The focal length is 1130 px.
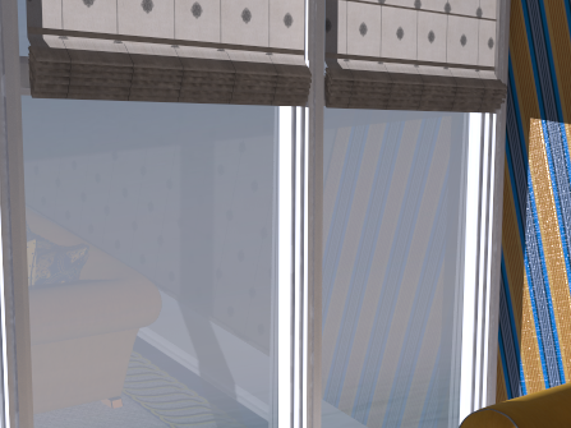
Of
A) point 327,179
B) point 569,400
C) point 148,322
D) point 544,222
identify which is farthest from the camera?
point 327,179

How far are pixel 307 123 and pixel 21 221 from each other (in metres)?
1.47

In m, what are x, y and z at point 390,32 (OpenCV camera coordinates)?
(0.50, -0.85, 5.43)

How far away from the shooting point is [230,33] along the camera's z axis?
4741 mm

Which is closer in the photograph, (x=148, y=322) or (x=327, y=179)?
(x=148, y=322)

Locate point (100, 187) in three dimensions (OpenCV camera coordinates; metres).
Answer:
(-4.44, -0.61, 28.05)

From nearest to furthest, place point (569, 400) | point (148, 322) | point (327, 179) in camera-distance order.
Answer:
point (569, 400)
point (148, 322)
point (327, 179)

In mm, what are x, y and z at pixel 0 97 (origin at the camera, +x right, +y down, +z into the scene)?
(-961, -387, 4014)

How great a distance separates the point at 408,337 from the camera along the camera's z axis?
3071cm

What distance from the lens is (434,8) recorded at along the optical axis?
5.65 m

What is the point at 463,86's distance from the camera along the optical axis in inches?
227

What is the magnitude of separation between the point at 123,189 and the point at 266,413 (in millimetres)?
6648

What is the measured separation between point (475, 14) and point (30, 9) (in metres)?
2.60

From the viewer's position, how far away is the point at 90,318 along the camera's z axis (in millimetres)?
27311

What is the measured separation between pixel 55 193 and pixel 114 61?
23683 millimetres

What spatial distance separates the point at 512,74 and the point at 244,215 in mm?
23365

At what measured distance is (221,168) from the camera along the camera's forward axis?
1153 inches

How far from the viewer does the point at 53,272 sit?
1065 inches

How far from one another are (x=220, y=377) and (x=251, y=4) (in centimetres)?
2425

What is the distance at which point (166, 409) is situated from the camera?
91.4 ft

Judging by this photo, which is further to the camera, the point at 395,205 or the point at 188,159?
the point at 395,205

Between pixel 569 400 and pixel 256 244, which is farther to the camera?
pixel 256 244

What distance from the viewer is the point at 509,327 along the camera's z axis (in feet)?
20.2
